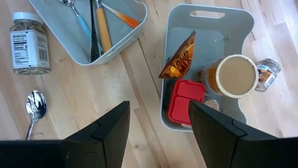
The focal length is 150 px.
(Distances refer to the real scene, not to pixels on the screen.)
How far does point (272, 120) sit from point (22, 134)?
1.698 feet

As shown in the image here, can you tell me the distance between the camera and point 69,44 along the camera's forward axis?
10.13 inches

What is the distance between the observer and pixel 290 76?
12.48 inches

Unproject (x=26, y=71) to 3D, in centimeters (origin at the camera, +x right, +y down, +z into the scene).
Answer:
(-21.6, -2.0, 26.8)

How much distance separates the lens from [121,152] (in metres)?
0.083

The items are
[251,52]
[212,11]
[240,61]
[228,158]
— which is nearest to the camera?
[228,158]

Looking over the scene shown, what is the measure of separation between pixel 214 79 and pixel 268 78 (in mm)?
147

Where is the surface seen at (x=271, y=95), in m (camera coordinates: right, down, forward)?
(0.262, 0.027, 0.316)

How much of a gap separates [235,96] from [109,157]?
18.8 centimetres

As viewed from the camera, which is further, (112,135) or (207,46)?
(207,46)

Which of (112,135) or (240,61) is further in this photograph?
(240,61)

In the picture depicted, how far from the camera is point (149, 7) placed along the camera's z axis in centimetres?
31.0

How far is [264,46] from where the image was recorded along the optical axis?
0.316 meters

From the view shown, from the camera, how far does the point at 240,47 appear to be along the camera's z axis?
0.861 feet

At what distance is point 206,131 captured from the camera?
81 millimetres

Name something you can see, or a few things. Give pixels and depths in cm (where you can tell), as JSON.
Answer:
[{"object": "orange chip bag", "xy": [179, 63]}, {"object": "grey bin", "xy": [242, 28], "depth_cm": 25.5}]

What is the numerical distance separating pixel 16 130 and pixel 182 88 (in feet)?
1.112

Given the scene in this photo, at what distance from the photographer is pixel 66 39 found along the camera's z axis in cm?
25.9
